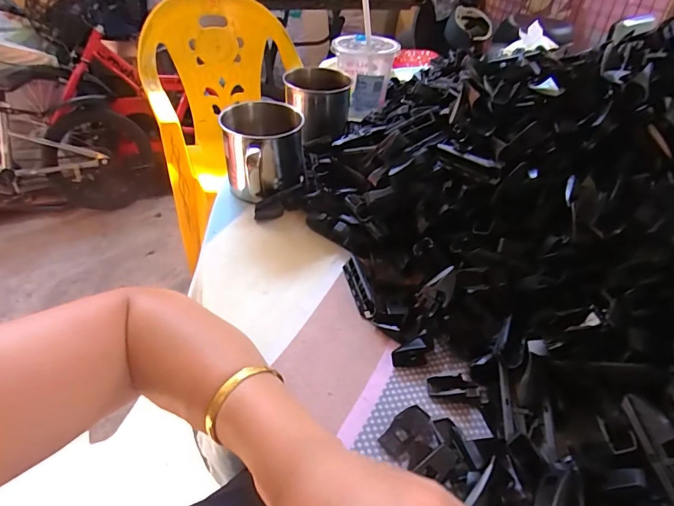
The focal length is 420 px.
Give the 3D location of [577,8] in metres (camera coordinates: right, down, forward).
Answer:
(1.241, -1.262, 2.180)

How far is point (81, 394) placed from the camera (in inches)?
11.22

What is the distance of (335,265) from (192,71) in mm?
1208

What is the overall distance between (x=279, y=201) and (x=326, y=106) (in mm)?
165

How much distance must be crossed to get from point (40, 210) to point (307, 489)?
1.741m

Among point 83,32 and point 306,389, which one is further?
point 83,32

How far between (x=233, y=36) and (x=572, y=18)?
186.8cm

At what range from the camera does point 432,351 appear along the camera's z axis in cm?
35.9

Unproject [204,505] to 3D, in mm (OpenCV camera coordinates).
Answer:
(-152, 289, 484)

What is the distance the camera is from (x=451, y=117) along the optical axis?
42.7cm

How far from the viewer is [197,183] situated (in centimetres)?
121.6

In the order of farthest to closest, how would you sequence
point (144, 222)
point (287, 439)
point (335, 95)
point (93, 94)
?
point (144, 222)
point (93, 94)
point (335, 95)
point (287, 439)

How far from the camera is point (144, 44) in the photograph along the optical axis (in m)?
1.251

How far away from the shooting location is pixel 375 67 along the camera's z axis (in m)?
0.632

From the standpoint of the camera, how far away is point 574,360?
30.7cm

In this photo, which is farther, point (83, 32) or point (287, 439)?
point (83, 32)

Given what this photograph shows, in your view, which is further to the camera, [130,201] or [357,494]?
[130,201]

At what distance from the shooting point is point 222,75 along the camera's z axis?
4.554ft

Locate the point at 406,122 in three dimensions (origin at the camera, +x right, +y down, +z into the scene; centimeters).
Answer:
(8.1, -15.2, 49.1)

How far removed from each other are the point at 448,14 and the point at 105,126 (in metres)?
1.782

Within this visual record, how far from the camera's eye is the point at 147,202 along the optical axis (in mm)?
1707

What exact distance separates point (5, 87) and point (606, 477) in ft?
5.653

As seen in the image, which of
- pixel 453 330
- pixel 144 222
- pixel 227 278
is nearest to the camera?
pixel 453 330
